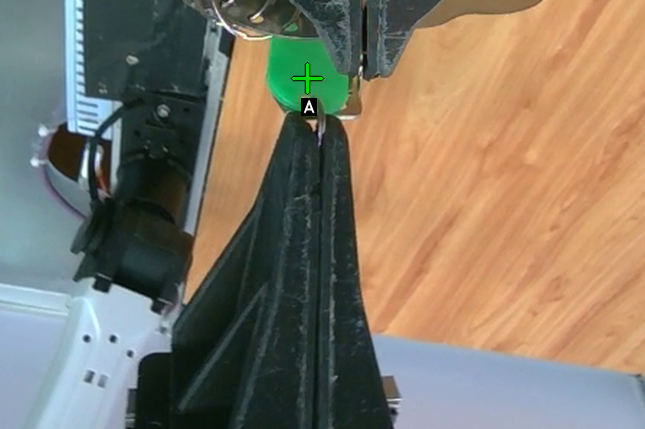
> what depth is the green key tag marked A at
14.8 cm.
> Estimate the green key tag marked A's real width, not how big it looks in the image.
2.0 cm.
